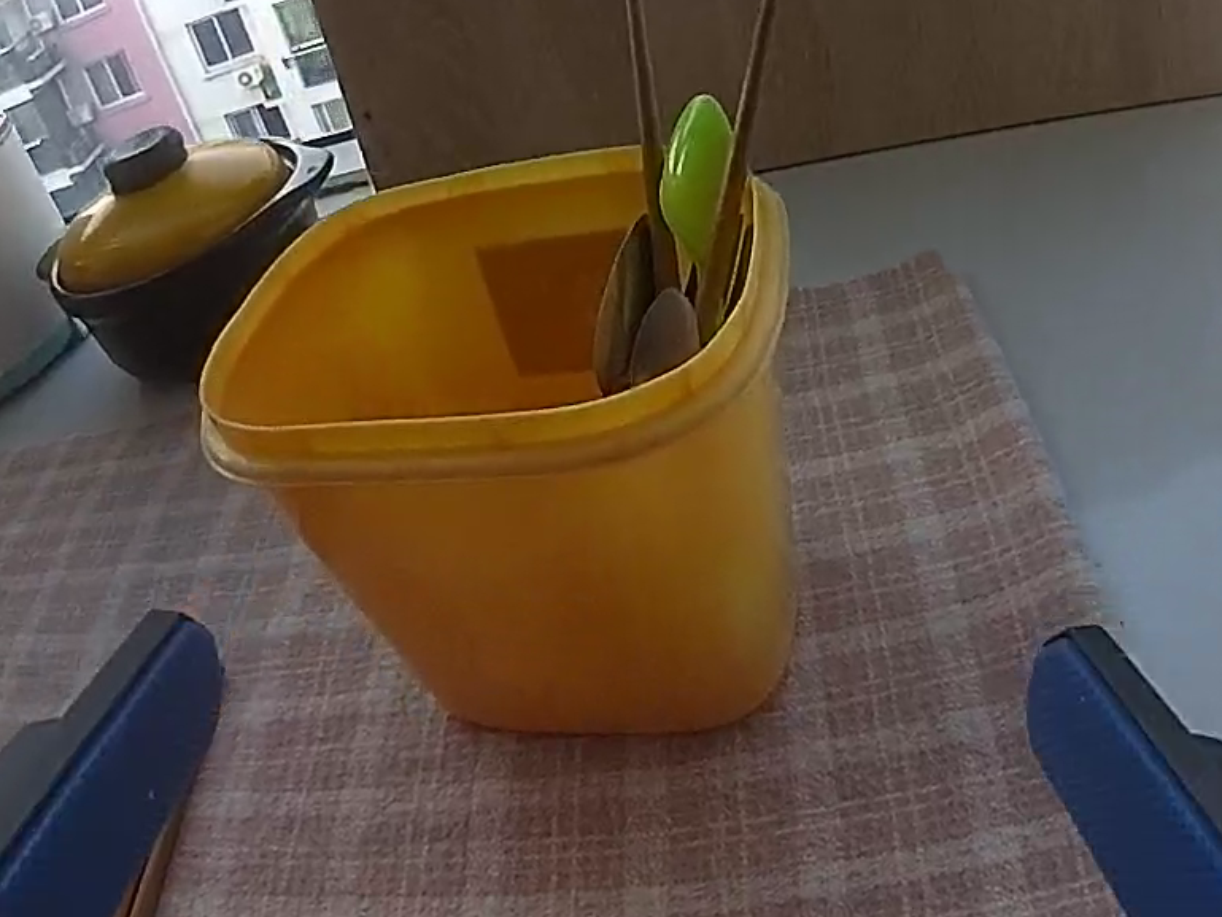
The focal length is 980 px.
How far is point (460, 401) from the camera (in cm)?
32.2
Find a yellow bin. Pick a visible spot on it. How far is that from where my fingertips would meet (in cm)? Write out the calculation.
Where the fingertips would meet: at (625, 602), depth ≈ 12.9 cm
Yellow bin: at (542, 487), depth ≈ 19.8 cm
Ahead = object depth - fingertip depth = 19.8 - 12.9 = 6.9 cm
Right of the fingertips ≈ -1.6 cm
Down from the fingertips ≈ -0.5 cm
Straight-line distance = √(ahead² + right² + down²) = √(6.9² + (-1.6)² + (-0.5)²) = 7.1 cm
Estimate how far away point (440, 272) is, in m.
0.303
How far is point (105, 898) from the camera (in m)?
0.075
